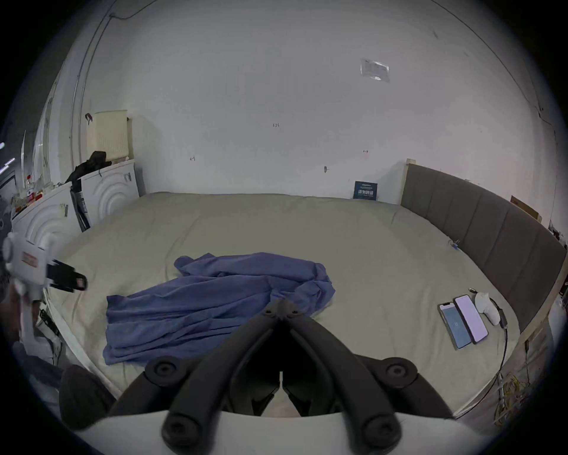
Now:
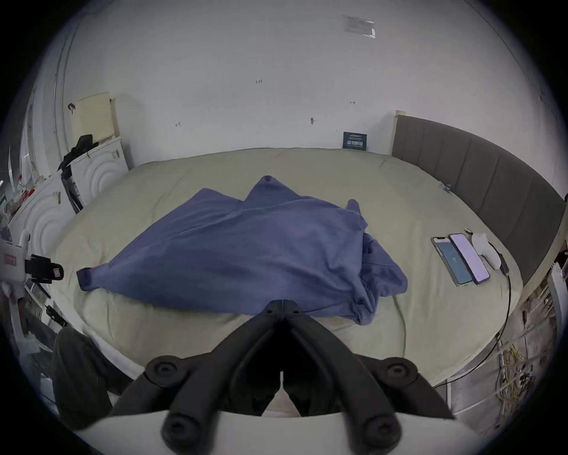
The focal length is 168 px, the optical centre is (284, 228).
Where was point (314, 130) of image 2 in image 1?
[326, 178]
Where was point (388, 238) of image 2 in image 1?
[399, 310]
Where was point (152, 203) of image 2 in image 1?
[165, 249]
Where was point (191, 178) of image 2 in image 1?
[205, 225]
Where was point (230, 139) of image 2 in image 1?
[244, 182]
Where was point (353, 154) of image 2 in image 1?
[365, 206]
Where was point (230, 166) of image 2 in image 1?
[244, 216]
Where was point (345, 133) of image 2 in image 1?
[357, 183]
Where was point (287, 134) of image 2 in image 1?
[300, 182]
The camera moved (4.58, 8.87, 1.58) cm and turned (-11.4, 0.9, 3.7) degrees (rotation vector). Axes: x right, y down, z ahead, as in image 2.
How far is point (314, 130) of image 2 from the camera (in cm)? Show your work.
In image 1: (326, 178)
Lens distortion: too large to triangulate
Estimated depth ≈ 99.6 cm
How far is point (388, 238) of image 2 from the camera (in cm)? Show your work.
In image 1: (399, 310)
Lens distortion: too large to triangulate
Estimated depth ≈ 31.9 cm
